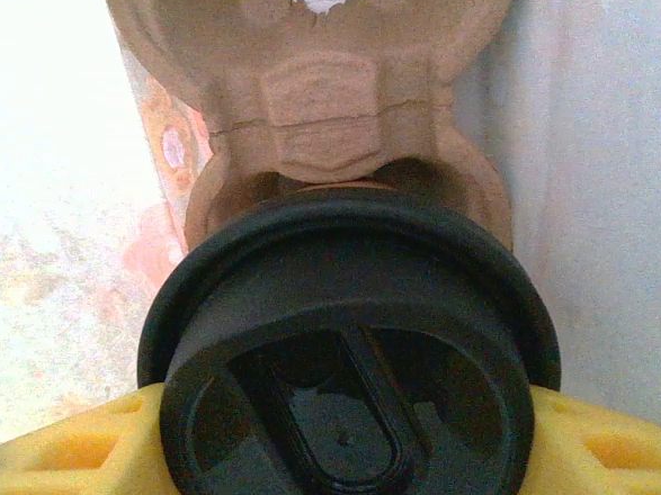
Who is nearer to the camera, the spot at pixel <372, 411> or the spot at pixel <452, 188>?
The spot at pixel <372, 411>
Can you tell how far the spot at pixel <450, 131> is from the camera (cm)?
Approximately 12.2 cm
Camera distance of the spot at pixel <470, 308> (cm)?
Approximately 7.1 cm
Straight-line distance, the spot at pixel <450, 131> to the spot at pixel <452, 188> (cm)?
Approximately 1.9 cm
